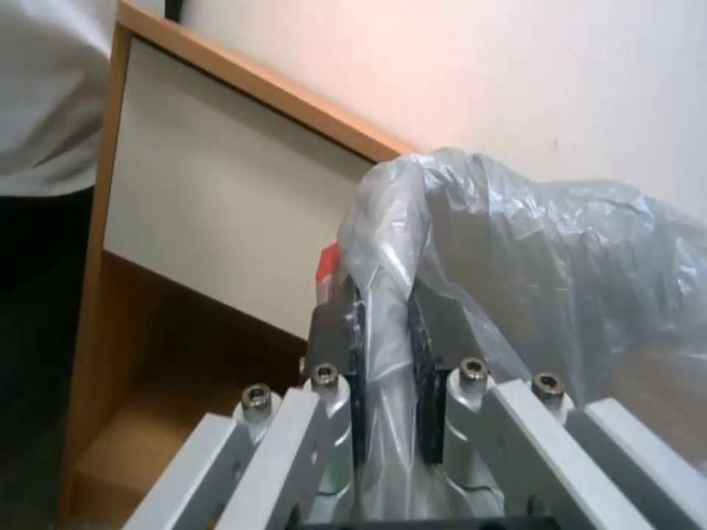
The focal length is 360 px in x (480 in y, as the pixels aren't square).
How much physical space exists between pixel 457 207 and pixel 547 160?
0.594m

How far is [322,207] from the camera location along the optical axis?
1.127ft

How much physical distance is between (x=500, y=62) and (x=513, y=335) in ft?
1.794

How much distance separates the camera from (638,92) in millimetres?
633

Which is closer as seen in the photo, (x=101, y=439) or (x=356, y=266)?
(x=356, y=266)

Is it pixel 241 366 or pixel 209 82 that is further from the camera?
pixel 241 366

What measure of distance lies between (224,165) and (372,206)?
0.221 m

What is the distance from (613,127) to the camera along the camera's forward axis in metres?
0.649

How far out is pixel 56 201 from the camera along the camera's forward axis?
0.395 meters

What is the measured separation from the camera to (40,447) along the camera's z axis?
0.465 m

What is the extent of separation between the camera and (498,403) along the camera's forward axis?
83 mm

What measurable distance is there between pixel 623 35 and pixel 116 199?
0.778 metres

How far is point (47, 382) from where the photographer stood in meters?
0.521

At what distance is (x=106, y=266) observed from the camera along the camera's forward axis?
14.53 inches

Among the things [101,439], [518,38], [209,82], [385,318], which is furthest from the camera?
[518,38]

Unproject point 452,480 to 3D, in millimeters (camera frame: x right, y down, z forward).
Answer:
(28, 45, 102)

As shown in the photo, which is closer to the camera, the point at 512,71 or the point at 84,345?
the point at 84,345

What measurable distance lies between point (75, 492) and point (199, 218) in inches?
12.19

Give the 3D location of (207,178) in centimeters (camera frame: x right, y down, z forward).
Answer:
(-13.5, -6.4, 33.4)

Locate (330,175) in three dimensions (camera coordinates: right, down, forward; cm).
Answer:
(-2.1, -6.6, 33.6)

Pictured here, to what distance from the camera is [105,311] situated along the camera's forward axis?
39.1 centimetres

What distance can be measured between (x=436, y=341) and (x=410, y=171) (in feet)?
0.253

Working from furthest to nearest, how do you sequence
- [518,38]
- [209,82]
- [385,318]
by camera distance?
[518,38] > [209,82] > [385,318]
